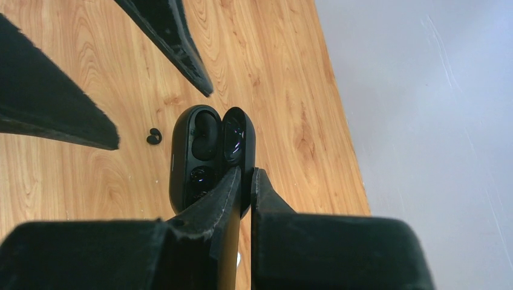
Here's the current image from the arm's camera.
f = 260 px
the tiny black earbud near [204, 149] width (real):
1.2 centimeters.
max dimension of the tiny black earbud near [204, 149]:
2.6 centimeters.
